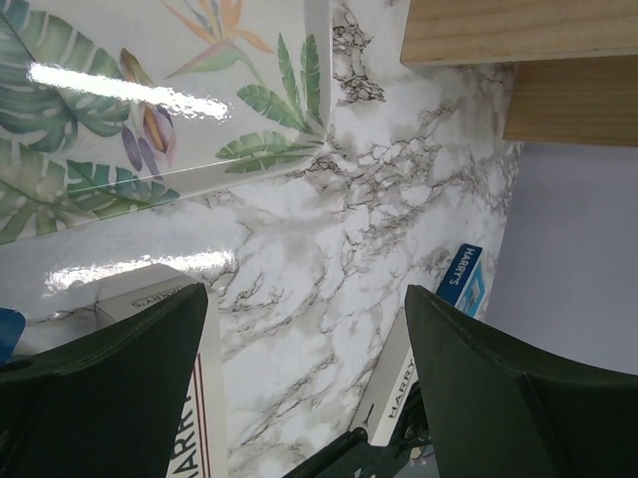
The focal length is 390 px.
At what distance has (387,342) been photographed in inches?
19.36

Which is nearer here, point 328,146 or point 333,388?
point 328,146

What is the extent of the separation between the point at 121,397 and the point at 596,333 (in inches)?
36.51

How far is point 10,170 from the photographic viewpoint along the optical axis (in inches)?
6.32

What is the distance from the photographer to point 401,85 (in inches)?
15.25

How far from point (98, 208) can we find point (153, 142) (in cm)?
4.4

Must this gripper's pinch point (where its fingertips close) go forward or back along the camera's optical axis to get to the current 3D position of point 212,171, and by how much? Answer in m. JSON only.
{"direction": "forward", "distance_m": 0.090}

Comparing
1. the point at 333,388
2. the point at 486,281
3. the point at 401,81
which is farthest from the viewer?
the point at 486,281

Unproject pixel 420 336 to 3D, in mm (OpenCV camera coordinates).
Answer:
(33, 31, 131)

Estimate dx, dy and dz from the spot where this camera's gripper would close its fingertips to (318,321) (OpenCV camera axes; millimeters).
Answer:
(3, 55, 221)

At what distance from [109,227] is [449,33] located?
1.038 feet

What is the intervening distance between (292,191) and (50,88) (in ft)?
0.554

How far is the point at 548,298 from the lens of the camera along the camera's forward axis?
826 mm

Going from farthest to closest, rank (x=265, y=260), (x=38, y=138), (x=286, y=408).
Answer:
(x=286, y=408)
(x=265, y=260)
(x=38, y=138)

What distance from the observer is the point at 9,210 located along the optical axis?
161 mm

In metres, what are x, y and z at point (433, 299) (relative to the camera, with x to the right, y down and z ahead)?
(0.035, 0.018, 0.124)

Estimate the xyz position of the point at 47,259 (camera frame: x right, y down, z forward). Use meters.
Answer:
(-0.131, 0.007, 0.184)

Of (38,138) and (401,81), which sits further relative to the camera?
(401,81)

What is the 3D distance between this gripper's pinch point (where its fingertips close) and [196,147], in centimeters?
12.6

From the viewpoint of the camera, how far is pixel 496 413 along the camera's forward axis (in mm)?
73

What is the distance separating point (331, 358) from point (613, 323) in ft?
2.198

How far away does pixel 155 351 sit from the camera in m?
0.105

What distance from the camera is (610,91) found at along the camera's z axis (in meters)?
0.574

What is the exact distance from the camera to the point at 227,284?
274 mm

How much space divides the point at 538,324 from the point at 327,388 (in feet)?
2.087

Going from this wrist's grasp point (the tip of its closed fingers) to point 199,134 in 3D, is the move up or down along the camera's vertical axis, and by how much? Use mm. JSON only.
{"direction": "up", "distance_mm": 82}
